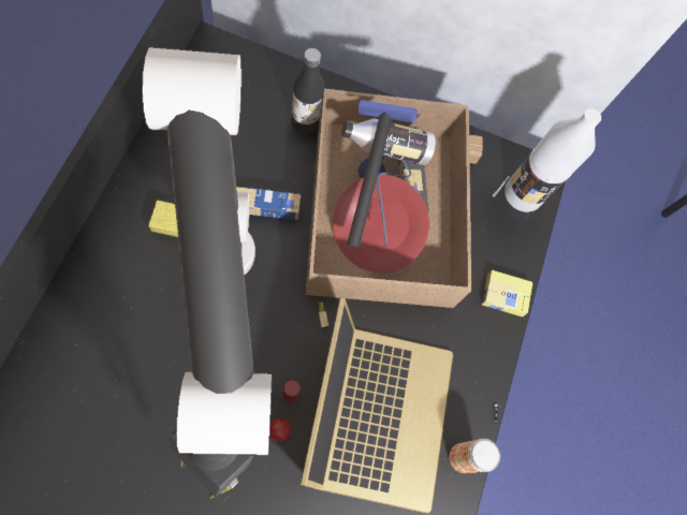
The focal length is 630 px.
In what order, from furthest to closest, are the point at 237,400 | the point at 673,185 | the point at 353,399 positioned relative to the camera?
the point at 673,185, the point at 353,399, the point at 237,400

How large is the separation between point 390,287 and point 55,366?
628 mm

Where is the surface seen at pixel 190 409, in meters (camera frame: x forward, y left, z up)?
(0.660, 0.159, -0.158)

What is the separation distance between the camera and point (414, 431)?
117.6 centimetres

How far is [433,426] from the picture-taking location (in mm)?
1184

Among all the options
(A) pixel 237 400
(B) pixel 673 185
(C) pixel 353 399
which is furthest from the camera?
(B) pixel 673 185

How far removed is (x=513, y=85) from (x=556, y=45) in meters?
0.16

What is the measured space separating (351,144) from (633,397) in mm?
1252

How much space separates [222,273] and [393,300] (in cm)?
63.1

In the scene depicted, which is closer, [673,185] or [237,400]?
[237,400]

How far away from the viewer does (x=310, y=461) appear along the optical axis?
96.8cm

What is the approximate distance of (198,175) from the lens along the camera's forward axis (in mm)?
670

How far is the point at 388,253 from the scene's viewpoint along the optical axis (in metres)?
1.27

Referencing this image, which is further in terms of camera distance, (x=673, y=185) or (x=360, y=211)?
(x=673, y=185)

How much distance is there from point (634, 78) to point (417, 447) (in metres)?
1.85

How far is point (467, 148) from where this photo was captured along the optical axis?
127.1 cm

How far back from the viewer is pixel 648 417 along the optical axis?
193.9cm

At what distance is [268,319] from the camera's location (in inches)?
48.35

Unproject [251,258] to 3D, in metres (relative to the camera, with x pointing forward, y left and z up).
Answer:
(1.231, 0.178, -0.001)

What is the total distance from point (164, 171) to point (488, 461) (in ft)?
2.76

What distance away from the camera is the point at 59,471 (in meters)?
1.09

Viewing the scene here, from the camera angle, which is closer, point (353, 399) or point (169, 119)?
point (169, 119)

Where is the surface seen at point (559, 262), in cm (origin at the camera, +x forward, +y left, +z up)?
(208.3, -71.1, -1.6)
